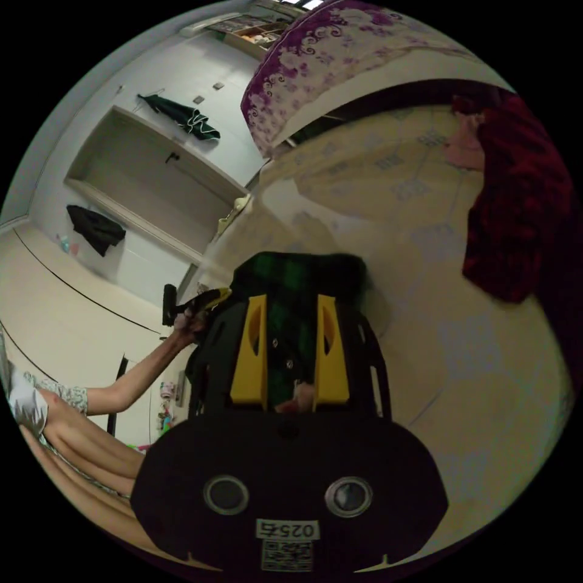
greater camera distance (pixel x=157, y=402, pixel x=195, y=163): pixel x=195, y=163
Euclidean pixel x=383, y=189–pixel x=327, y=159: 41.9cm
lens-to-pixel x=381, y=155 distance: 38.6cm
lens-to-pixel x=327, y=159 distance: 58.5cm
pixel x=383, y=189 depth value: 33.7cm
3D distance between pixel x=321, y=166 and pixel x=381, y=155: 29.9cm
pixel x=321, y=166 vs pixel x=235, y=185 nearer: pixel x=321, y=166
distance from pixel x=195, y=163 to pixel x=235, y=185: 59.1cm
